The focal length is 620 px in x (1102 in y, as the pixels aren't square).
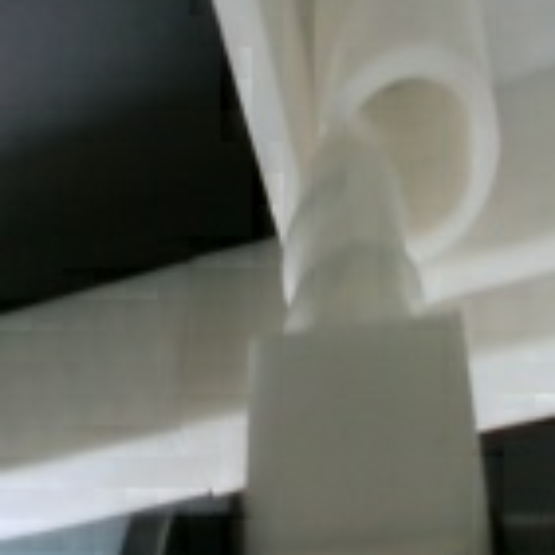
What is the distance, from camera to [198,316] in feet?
0.547

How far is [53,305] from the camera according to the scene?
0.595 feet

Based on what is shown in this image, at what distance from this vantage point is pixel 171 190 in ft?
0.529

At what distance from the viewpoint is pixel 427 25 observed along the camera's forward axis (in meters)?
0.112

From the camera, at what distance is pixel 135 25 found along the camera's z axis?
13.7 centimetres

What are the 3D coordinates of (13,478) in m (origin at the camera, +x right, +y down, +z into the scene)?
(-0.068, 0.029, 0.168)

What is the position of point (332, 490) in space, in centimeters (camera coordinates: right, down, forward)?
(0.6, 1.3, 7.0)

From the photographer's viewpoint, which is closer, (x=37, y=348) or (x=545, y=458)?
(x=37, y=348)

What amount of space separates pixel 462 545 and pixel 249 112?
0.076 meters

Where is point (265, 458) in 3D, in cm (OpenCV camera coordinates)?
(-0.1, 1.2, 7.2)

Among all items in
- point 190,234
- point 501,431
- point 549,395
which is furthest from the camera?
point 501,431

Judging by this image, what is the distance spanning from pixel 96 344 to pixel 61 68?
47mm

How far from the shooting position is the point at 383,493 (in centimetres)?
6.9

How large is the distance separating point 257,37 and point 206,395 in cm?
5.9

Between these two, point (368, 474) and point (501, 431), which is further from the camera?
point (501, 431)

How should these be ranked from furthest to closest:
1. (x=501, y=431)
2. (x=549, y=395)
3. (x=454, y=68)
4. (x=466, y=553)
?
1. (x=501, y=431)
2. (x=549, y=395)
3. (x=454, y=68)
4. (x=466, y=553)

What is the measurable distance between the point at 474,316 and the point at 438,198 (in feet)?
0.127

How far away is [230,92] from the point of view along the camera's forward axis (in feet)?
0.476

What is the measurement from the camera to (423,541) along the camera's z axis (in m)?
0.067

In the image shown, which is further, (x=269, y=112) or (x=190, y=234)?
(x=190, y=234)

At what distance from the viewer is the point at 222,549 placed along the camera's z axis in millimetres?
76

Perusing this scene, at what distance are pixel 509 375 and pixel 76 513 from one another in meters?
0.116

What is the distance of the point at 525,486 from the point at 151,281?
0.145 meters
